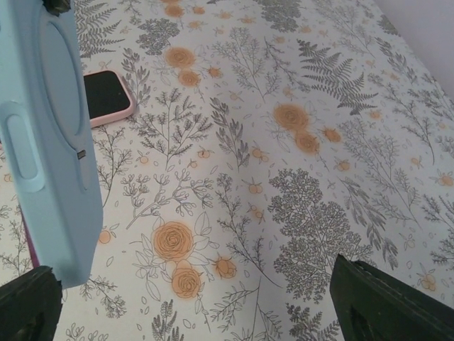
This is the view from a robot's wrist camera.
<question>What move in the plane normal to the approach direction makes the tool tip face the light blue case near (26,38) head-on (centimetres)?</question>
<answer>Left: 5.3 cm, up: 6.9 cm</answer>
<question>Quick check: fingertips to the light blue case, along the approach axis, how far (centimetres)?</question>
<answer>2.4 cm</answer>
